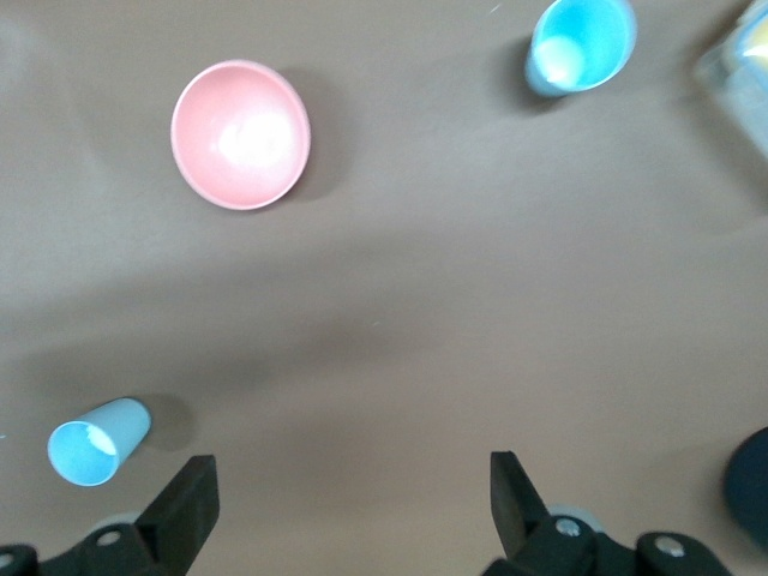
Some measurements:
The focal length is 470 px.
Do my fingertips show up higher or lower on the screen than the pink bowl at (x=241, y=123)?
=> Lower
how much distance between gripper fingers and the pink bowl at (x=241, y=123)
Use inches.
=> 16.1 inches
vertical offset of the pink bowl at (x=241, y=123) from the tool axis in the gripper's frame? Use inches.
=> Up by 7.6 inches
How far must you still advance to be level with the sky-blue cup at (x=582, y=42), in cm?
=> 29.7 centimetres
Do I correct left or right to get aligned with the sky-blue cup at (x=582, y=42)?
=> Right
